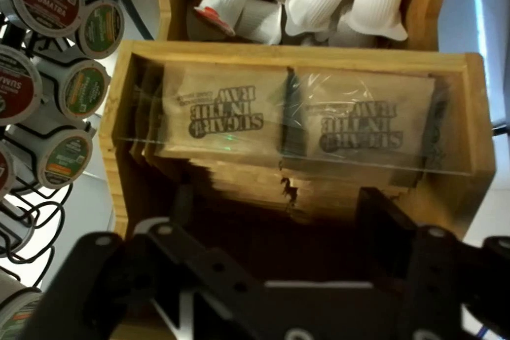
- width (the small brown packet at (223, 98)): 5.9 centimetres
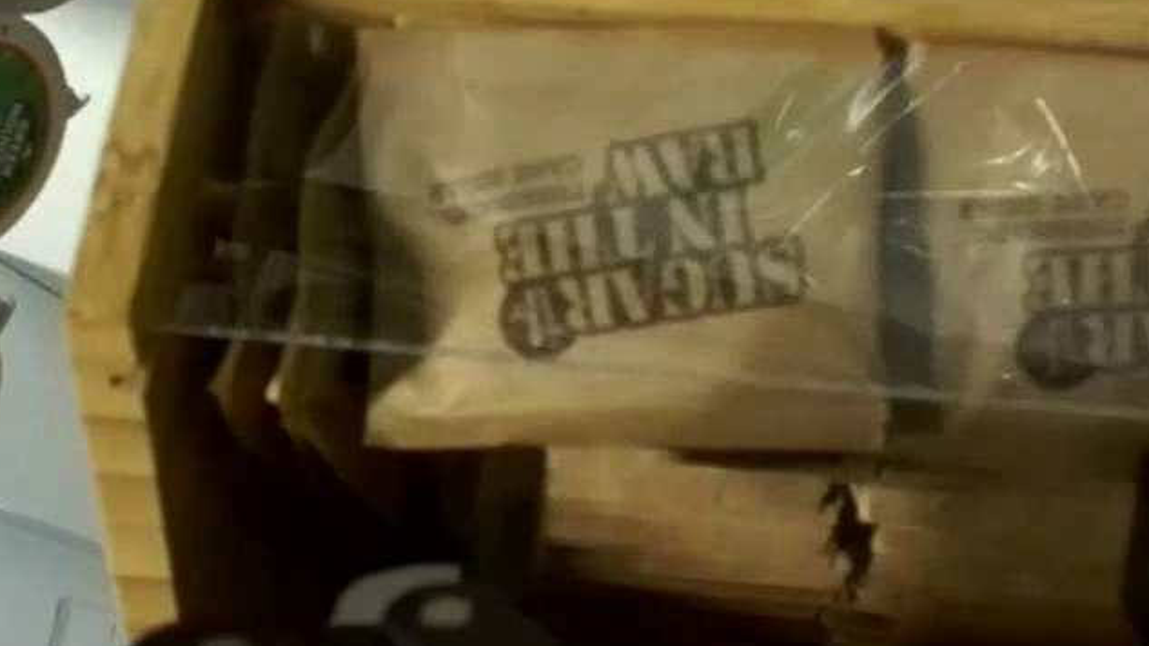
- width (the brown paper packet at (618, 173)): 5.8 centimetres
